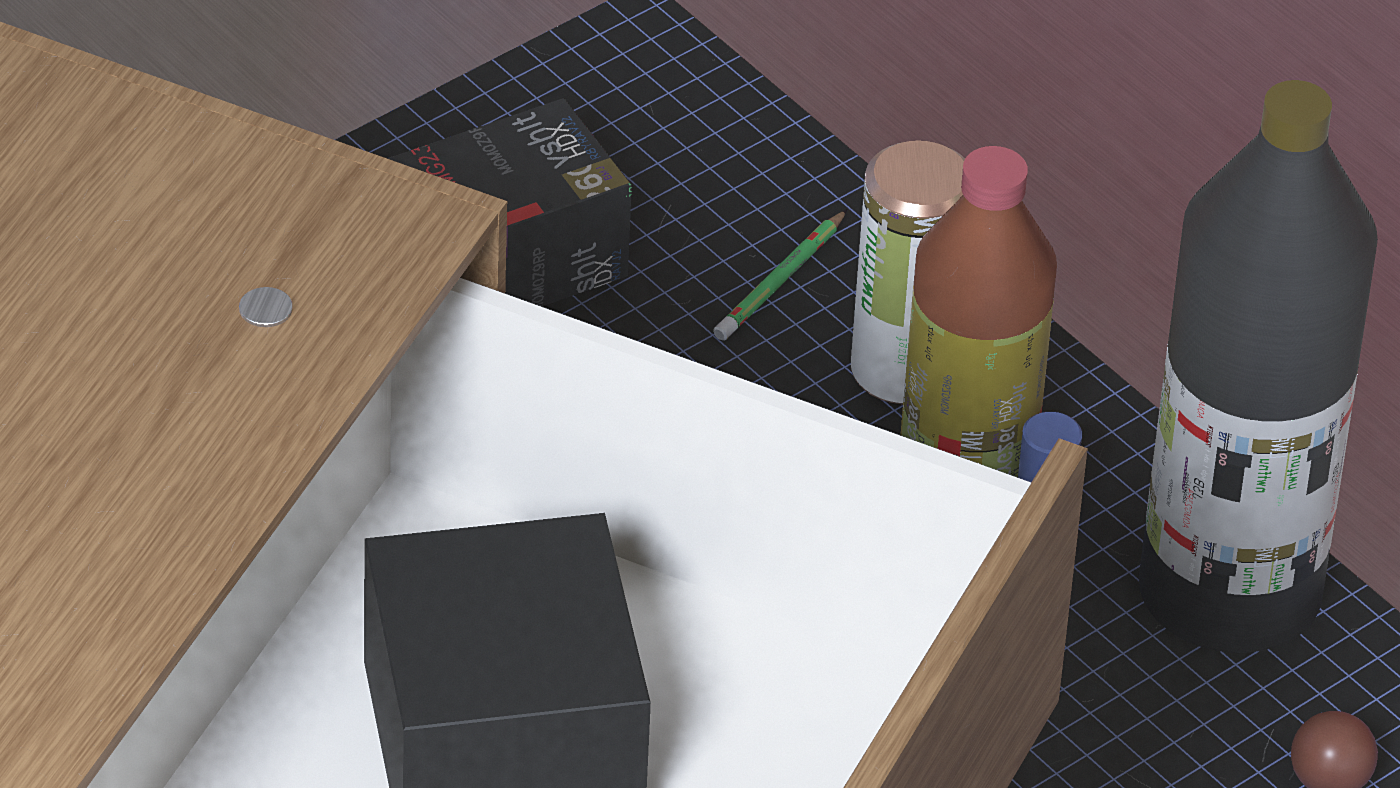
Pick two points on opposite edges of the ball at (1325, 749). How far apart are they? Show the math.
Real size ~ 3.9 cm
Edge pixels: (1291, 749), (1376, 749)
Apparent size = 1376 - 1291 = 85 px
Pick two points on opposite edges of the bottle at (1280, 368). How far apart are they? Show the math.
Real size ~ 8.7 cm
Edge pixels: (1167, 352), (1356, 379)
Apparent size = sqrt((1356 - 1167)**2 + (379 - 352)**2) = 191 px
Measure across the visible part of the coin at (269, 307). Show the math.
Real size ~ 2.0 cm
Edge pixels: (239, 307), (292, 307)
Apparent size = 292 - 239 = 53 px
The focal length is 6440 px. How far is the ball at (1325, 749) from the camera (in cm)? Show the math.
Distance from the camera = focal length * real size / apparent size = 6440 * 3.9 / 85 = 295.5 cm
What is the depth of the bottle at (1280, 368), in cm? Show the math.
Distance from the camera = focal length * real size / apparent size = 6440 * 8.7 / 191 = 293.3 cm
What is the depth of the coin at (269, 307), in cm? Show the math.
Distance from the camera = focal length * real size / apparent size = 6440 * 2.0 / 53 = 243.0 cm
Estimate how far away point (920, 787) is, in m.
2.402
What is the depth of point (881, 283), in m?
3.090
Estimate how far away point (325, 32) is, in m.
4.625
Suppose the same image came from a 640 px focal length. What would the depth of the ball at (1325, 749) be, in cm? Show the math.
Distance from the camera = focal length * real size / apparent size = 640 * 3.9 / 85 = 29.4 cm
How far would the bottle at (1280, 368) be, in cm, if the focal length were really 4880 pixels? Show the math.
Distance from the camera = focal length * real size / apparent size = 4880 * 8.7 / 191 = 222.3 cm
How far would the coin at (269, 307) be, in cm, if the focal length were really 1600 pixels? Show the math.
Distance from the camera = focal length * real size / apparent size = 1600 * 2.0 / 53 = 60.4 cm
